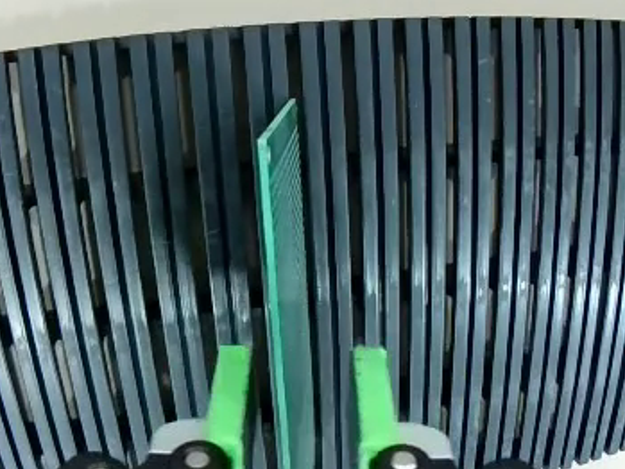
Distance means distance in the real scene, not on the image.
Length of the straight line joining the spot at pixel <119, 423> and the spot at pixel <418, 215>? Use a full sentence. The spot at pixel <418, 215> lies at a distance from the spot at pixel <119, 423> of about 11.7 cm.
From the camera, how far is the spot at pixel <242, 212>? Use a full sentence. From the lens, the spot at pixel <242, 212> is about 18.7 cm away.
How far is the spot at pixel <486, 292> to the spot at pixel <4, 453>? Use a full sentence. The actual distance between the spot at pixel <486, 292> and the spot at pixel <4, 453> is close to 17.2 cm.
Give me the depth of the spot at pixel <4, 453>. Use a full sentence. From the lens, the spot at pixel <4, 453> is about 19.1 cm away.
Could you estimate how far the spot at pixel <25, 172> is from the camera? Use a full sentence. The estimated depth of the spot at pixel <25, 172> from the camera is 17.4 cm.
